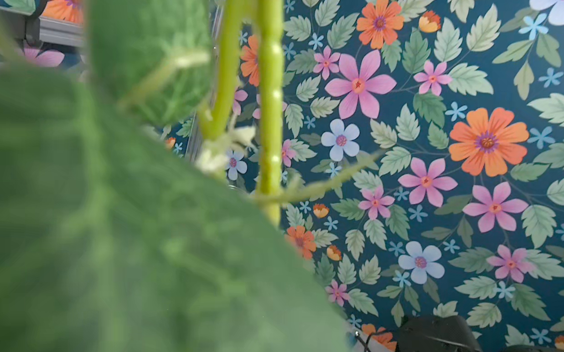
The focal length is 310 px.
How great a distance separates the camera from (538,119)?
20.96 inches

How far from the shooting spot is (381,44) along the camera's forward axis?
24.11 inches

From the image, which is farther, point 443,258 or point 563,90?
point 443,258

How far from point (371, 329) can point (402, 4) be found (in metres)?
0.67

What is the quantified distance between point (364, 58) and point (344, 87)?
2.69 inches

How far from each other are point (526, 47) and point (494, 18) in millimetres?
69

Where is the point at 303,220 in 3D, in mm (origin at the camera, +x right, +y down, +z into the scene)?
(51, 103, 773)

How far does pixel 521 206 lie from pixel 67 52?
82.7 cm

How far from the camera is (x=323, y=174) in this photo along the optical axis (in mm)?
726

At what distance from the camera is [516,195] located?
1.867 ft

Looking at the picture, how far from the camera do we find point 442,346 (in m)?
0.30

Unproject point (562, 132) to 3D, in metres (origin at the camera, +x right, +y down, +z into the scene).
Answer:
(0.465, -0.068, 0.522)

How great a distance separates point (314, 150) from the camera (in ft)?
2.37

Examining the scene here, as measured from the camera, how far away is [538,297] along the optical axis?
23.11 inches

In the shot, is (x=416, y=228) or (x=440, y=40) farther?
(x=416, y=228)

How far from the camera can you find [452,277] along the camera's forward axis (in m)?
0.65

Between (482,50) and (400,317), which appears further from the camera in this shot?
(400,317)
